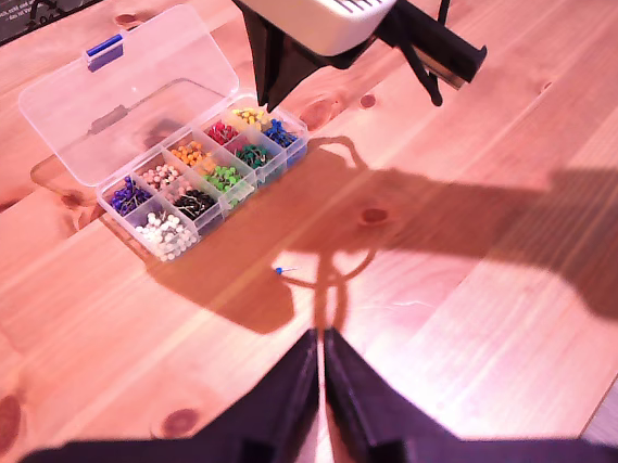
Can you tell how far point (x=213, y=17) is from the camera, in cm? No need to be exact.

42 centimetres from the camera.

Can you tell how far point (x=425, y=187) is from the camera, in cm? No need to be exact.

32 centimetres from the camera.

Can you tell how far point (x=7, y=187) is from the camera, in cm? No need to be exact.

31 centimetres from the camera.

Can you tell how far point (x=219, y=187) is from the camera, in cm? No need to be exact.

30 centimetres from the camera.

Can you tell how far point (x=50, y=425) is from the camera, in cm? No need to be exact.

23 centimetres from the camera.

